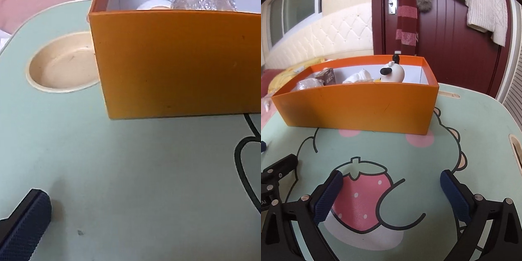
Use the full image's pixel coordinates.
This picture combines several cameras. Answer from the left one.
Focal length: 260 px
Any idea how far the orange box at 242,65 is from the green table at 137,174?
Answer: The segment joining the orange box at 242,65 and the green table at 137,174 has a length of 2.9 inches.
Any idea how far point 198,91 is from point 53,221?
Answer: The segment joining point 198,91 and point 53,221 has a length of 3.8 inches.
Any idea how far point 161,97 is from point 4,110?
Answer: The segment joining point 161,97 and point 4,110 has a length of 4.2 inches.
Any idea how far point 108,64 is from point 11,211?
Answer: The segment joining point 108,64 and point 11,211 has a length of 3.5 inches.
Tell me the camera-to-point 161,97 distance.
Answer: From the lens, point 161,97 is about 5.2 inches away.
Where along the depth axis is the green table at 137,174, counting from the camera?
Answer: The z-distance from the camera to the green table at 137,174 is 4.9 inches.
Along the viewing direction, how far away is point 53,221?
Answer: In this image, the depth of point 53,221 is roughly 4.4 inches.
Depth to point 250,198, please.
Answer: In camera coordinates, point 250,198 has a depth of 4.4 inches.
